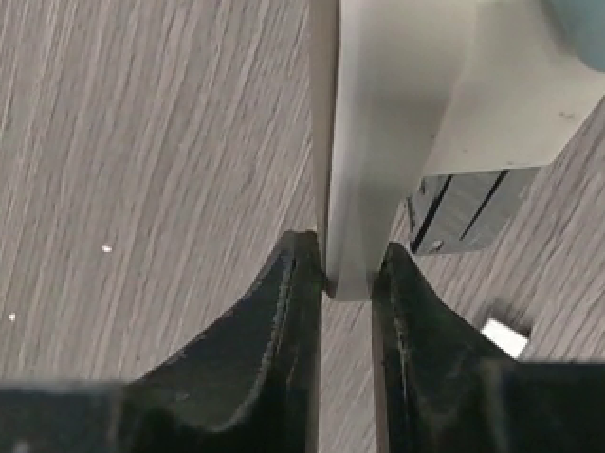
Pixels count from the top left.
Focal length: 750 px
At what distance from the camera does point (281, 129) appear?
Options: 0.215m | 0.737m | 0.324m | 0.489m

0.215m

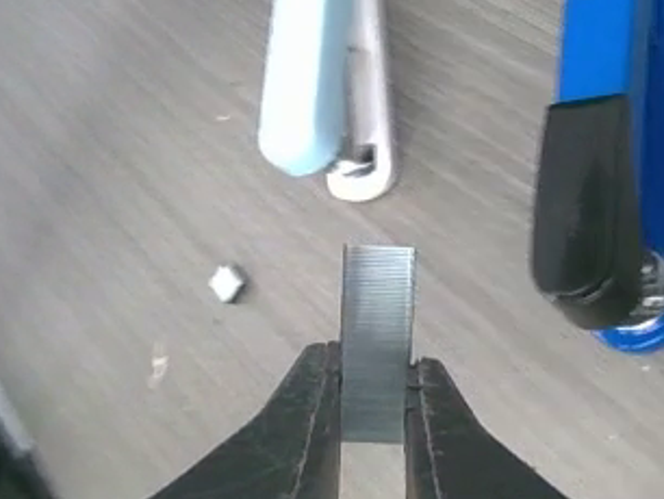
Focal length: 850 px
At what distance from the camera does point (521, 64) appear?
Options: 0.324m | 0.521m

0.324m

